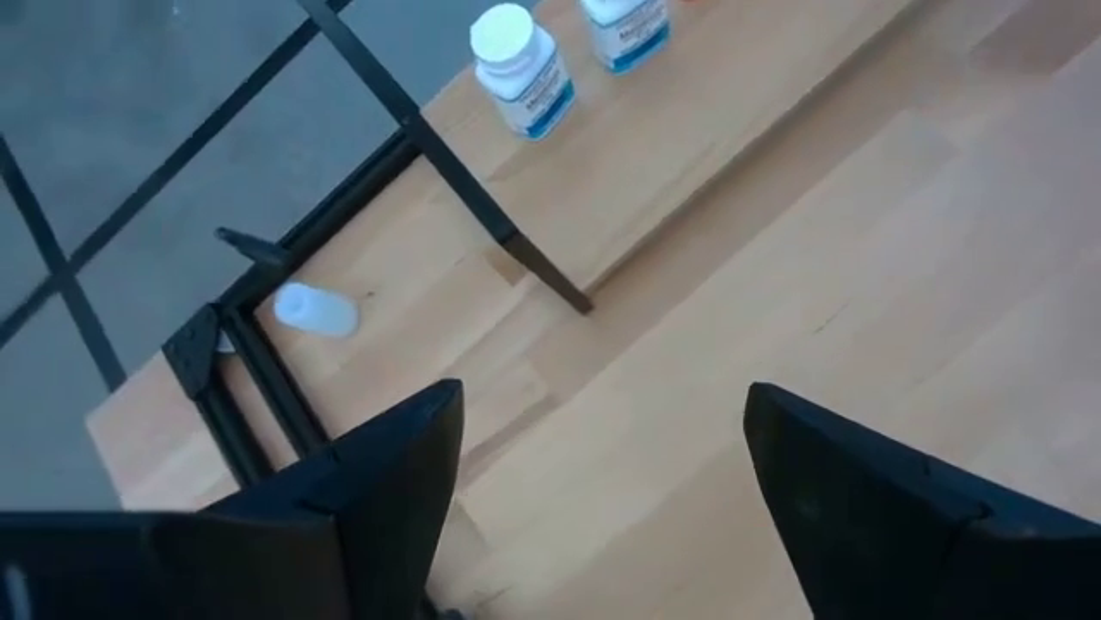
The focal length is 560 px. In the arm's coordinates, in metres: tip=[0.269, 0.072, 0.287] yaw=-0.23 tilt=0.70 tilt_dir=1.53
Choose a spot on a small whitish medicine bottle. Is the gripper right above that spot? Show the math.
Small whitish medicine bottle: at (522, 74)
Where the gripper would land: (638, 483)
Offset right in the image ~ -0.055 m
Offset up in the image ~ 0.231 m
Image right, in the arm's axes = (cos(yaw), sin(yaw)) = (cos(-0.23), sin(-0.23)) = (0.974, -0.228)
Image up, in the arm's axes = (-sin(yaw), cos(yaw)) = (0.228, 0.974)
Move = offset right * image right + offset up * image up = -0.055 * (0.974, -0.228) + 0.231 * (0.228, 0.974) = (-0.001, 0.238) m
Target = tip + move = (0.269, 0.072) + (-0.001, 0.238) = (0.268, 0.310) m
Distance to move = sqrt((-0.001)**2 + 0.238**2) = 0.238 m
Lined up (within 0.02 m)? 0.238 >= 0.02, so no
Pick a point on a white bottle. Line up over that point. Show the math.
White bottle: at (616, 37)
Where the gripper would land: (638, 483)
Offset right in the image ~ 0.003 m
Offset up in the image ~ 0.270 m
Image right, in the arm's axes = (cos(yaw), sin(yaw)) = (cos(-0.23), sin(-0.23)) = (0.974, -0.228)
Image up, in the arm's axes = (-sin(yaw), cos(yaw)) = (0.228, 0.974)
Move = offset right * image right + offset up * image up = 0.003 * (0.974, -0.228) + 0.270 * (0.228, 0.974) = (0.064, 0.262) m
Target = tip + move = (0.269, 0.072) + (0.064, 0.262) = (0.333, 0.334) m
Distance to move = sqrt(0.064**2 + 0.262**2) = 0.270 m
Lined up before the move (within 0.02 m)? 0.270 >= 0.02, so no
